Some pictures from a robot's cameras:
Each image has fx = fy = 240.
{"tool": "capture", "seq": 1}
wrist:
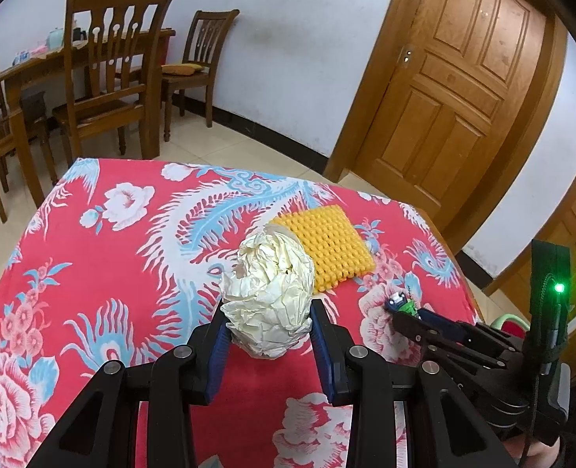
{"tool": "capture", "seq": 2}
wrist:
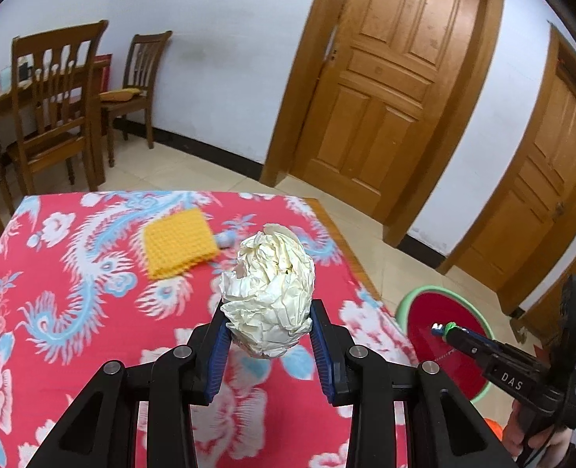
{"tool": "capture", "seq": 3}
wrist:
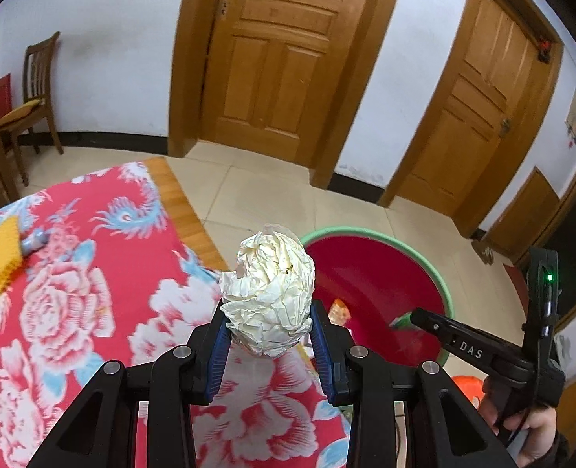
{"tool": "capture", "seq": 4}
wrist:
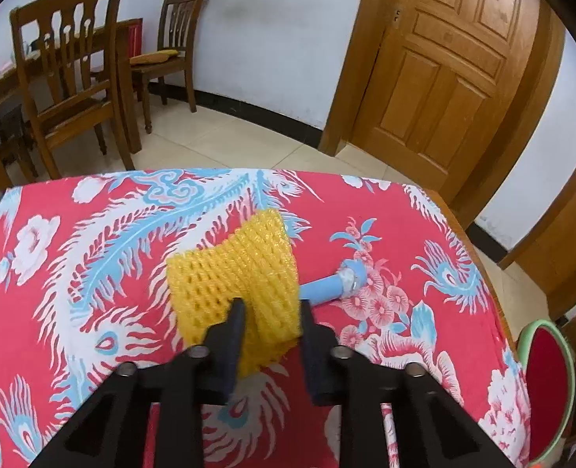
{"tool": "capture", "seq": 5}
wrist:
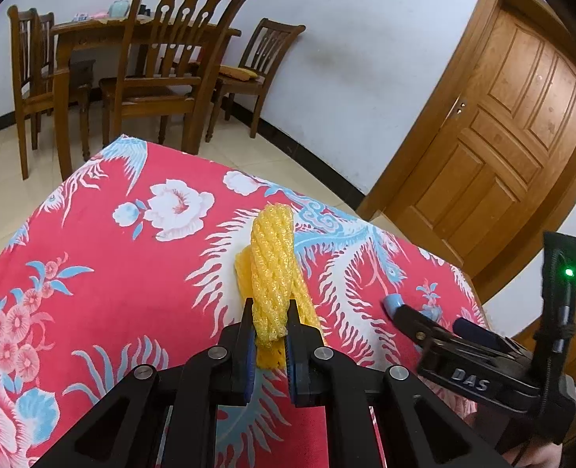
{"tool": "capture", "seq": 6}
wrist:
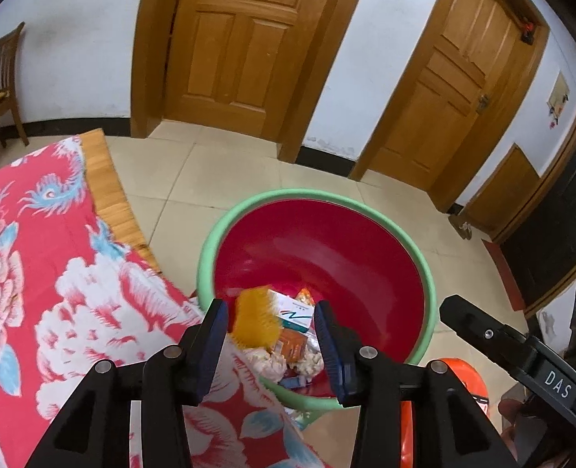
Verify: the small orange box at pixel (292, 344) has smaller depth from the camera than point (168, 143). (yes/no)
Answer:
Yes.
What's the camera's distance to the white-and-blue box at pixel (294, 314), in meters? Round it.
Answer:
0.39 m.
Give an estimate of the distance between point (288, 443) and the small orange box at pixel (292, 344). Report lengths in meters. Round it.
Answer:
0.25 m.
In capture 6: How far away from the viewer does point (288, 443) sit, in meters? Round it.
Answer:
0.11 m.
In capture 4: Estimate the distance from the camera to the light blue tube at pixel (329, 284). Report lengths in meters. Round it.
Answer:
0.14 m.
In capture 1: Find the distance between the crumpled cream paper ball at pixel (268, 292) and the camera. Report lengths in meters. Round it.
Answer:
0.10 m.
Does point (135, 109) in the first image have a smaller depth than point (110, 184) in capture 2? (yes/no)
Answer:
Yes.
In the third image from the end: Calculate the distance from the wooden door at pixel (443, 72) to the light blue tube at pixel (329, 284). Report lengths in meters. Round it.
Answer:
1.42 m.
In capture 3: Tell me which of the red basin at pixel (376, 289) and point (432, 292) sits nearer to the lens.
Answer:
Point (432, 292).
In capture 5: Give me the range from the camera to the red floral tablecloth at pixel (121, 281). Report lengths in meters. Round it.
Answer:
0.12 m.
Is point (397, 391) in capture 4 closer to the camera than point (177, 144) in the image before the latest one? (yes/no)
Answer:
Yes.
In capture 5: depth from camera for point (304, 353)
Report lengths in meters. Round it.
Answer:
0.08 m.
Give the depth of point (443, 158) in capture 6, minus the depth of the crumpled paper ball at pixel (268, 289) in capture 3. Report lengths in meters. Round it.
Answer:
1.44 m.
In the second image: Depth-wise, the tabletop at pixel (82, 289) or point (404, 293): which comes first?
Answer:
The tabletop at pixel (82, 289).
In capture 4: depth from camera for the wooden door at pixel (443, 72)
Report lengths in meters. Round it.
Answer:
0.88 m.
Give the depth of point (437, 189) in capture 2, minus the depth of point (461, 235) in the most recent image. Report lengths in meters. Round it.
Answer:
-0.40 m.
